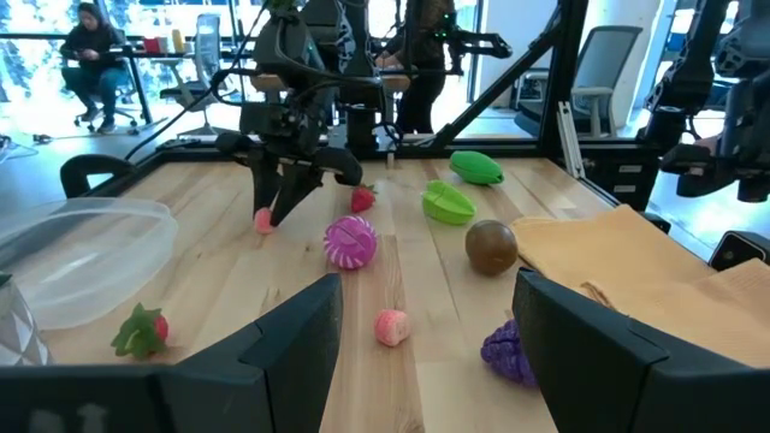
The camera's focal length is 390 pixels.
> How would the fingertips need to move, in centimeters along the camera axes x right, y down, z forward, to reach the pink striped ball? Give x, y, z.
(-4.7, -0.3, 28.3)
